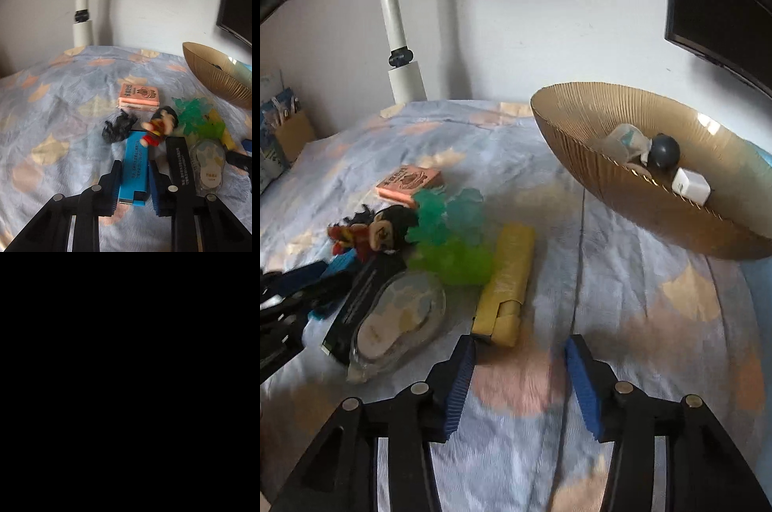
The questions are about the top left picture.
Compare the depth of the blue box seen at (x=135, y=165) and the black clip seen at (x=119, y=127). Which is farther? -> the black clip
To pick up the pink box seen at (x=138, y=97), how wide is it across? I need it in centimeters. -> 5.4 cm
